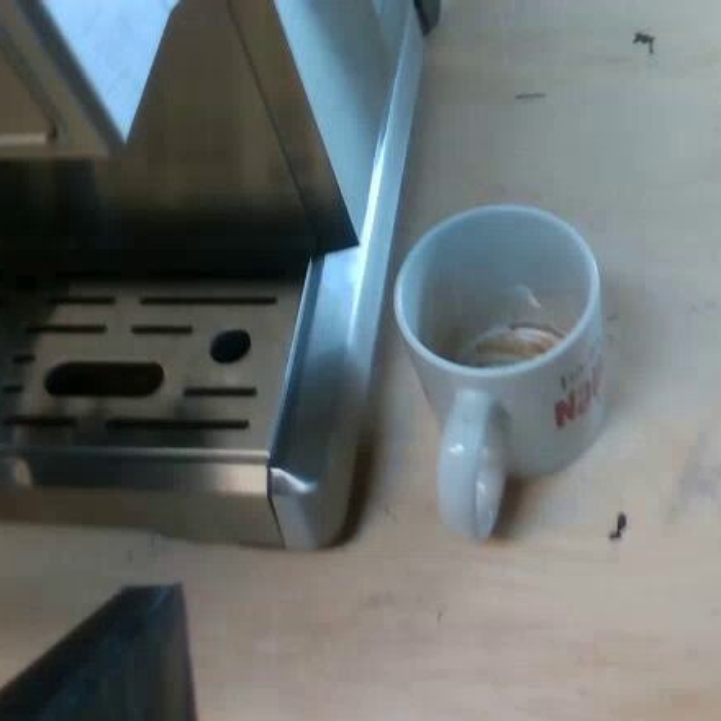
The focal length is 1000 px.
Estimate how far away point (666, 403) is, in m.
0.47
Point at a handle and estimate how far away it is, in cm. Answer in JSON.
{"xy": [474, 433], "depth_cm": 38.2}
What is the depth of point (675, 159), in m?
0.54
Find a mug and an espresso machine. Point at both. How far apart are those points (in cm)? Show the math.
Mug: at (498, 310), depth ≈ 46.0 cm
Espresso machine: at (158, 181), depth ≈ 44.4 cm
Offset in the image plane ≈ 16.1 cm
Depth offset = 46.0 - 44.4 = 1.6 cm
Distance = sqrt(offset in the image plane^2 + depth offset^2) = sqrt(16.1^2 + 1.6^2) = 16.2 cm
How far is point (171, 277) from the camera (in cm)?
47.4
